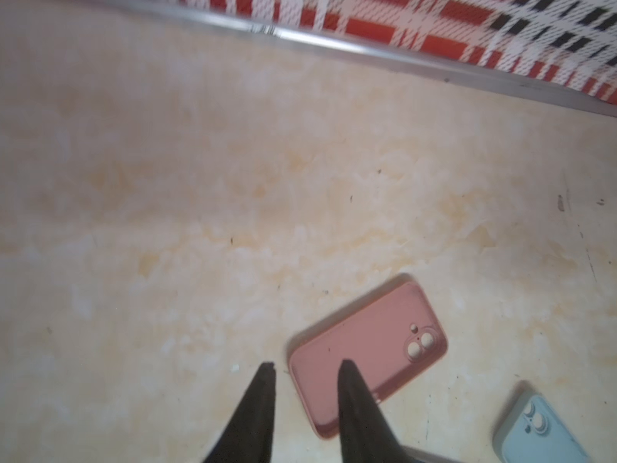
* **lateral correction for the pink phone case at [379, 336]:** right
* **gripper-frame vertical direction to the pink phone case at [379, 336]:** down
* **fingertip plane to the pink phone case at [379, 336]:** 11.8 centimetres
